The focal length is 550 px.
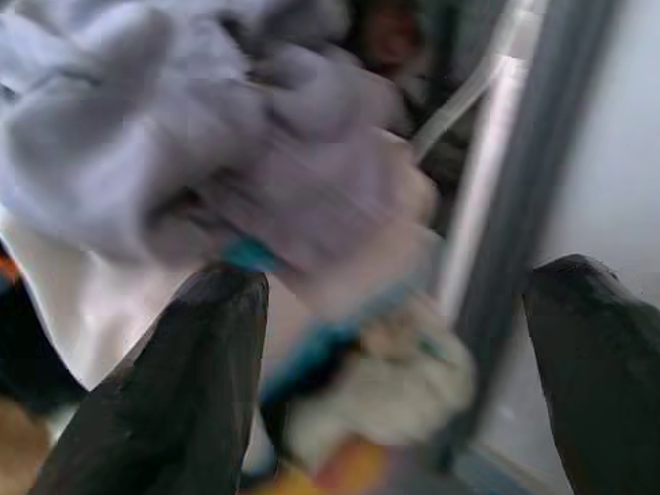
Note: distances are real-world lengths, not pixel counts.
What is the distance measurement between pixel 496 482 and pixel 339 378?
31.53 inches

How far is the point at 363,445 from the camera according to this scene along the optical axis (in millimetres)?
337

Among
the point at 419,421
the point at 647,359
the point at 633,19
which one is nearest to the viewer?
the point at 647,359

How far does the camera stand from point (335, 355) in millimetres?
331

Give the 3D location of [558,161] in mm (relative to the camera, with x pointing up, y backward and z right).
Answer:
(126, -784, 334)

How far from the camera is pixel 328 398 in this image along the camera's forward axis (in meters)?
0.324

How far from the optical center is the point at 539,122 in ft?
2.514

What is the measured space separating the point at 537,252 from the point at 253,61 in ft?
2.270

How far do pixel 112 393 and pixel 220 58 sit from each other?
8.81 inches

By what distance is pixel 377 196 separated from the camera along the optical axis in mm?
317

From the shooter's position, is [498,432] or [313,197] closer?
[313,197]

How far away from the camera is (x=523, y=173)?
31.72 inches

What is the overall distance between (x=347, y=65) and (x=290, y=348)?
162 mm

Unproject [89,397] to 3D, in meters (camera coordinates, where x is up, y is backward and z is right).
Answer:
(-0.018, -0.067, -0.028)

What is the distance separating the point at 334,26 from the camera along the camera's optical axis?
298mm

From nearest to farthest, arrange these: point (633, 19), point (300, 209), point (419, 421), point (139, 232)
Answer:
point (139, 232), point (300, 209), point (419, 421), point (633, 19)

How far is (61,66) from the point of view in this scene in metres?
0.242

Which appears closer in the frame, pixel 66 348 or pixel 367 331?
pixel 66 348

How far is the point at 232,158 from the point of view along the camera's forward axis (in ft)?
0.833

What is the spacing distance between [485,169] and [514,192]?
65mm

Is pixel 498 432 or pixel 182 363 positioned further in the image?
pixel 498 432

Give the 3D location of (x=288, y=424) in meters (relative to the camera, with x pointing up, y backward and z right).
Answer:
(-0.098, -0.306, -0.023)
